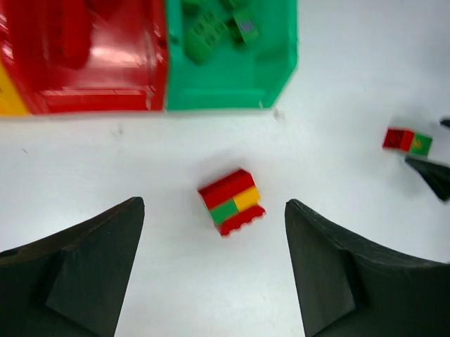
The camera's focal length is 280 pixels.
Q1. What does the yellow brick at <247, 198> measure lengthwise? Roughly is fine. Reply in plain English.
A1. I'd guess 3 centimetres.

Q2. Give me the range from the camera to the yellow brick at <247, 198>. Roughly is fine. Reply in plain English.
A2. I'd say 33 centimetres.

Q3. How far away does the green brick at <227, 210> sit from the point where this was shot? Roughly is fine. Reply in plain English.
A3. Its depth is about 32 centimetres.

